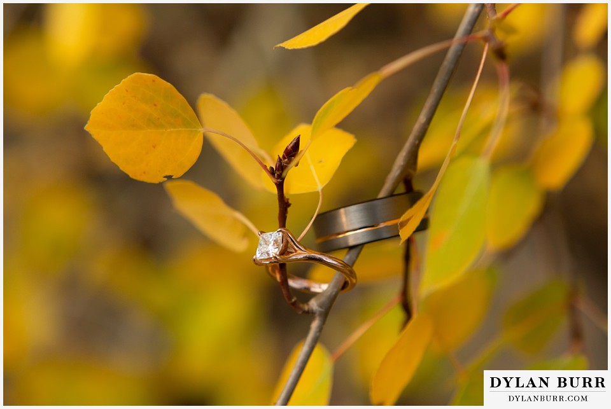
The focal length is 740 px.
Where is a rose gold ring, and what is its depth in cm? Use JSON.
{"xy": [298, 254], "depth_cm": 14.0}
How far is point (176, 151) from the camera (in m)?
0.138
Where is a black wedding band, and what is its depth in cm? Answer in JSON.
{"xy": [363, 222], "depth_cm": 14.9}
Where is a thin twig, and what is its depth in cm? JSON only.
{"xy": [431, 103], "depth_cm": 14.8}
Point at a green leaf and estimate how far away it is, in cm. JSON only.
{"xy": [456, 222], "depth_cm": 16.2}
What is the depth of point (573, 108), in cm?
21.9
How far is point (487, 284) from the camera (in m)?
0.194
